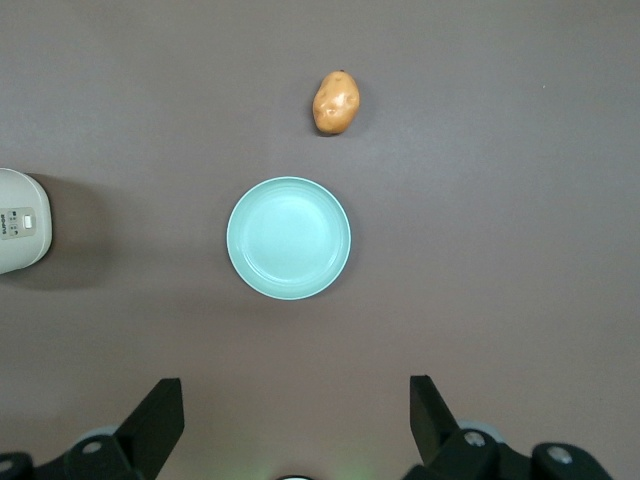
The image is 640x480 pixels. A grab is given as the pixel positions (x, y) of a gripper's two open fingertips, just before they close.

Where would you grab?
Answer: [[311, 91], [360, 118]]

